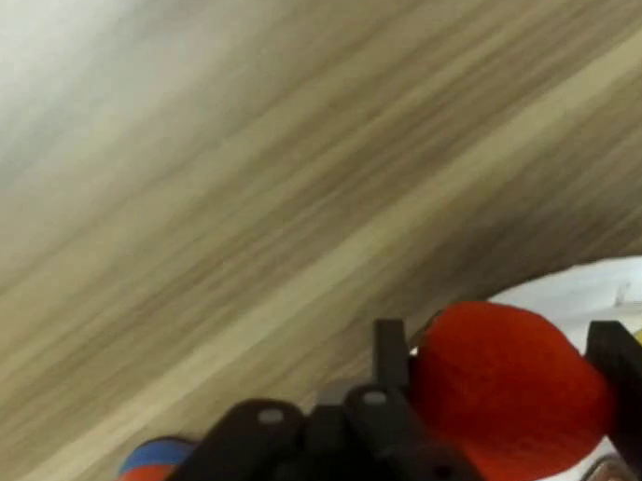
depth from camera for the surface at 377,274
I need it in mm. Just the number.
218
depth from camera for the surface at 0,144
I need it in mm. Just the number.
203
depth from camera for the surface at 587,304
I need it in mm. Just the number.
206
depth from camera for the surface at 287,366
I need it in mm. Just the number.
230
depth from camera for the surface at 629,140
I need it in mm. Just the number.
201
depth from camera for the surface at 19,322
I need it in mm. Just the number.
224
